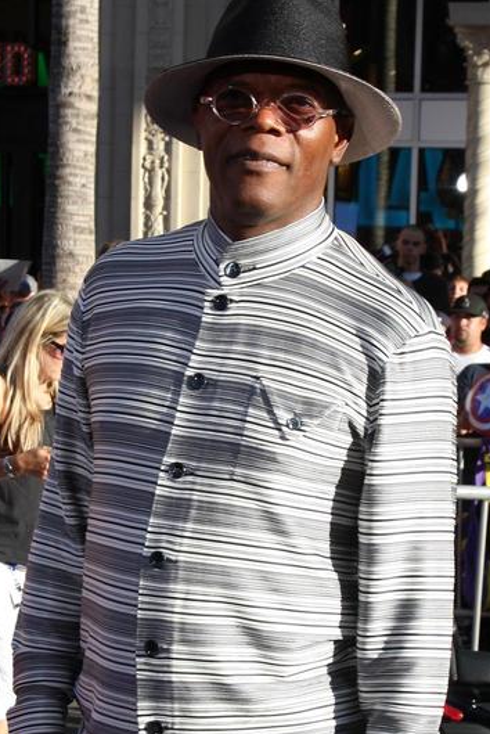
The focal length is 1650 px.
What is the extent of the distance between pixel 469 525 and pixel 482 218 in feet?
47.8

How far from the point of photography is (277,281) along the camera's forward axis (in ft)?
8.54

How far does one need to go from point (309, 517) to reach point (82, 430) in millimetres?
480

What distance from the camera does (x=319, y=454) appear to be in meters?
2.52

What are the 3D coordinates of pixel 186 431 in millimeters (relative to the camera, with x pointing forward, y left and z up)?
(2553, 91, -100)

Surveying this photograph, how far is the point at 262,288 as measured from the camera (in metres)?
2.60

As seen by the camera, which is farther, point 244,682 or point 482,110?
point 482,110

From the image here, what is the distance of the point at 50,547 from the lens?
9.13 feet

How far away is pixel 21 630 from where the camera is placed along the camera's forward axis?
2.75m

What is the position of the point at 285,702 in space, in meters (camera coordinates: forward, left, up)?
(2.50, -0.06, -0.51)

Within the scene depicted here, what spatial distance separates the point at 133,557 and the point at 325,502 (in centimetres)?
31

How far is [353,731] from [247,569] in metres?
0.33

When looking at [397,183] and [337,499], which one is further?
[397,183]

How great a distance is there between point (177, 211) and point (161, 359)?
1966cm

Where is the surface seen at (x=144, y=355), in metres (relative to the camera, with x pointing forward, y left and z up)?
(2.64, 0.16, 0.02)

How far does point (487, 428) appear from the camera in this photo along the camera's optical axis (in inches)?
307

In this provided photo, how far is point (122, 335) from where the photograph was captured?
8.80 feet

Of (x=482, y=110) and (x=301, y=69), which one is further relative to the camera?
(x=482, y=110)

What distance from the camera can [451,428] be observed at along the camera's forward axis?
2.64 meters

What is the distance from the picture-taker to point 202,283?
2634mm

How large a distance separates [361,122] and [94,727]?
43.5 inches
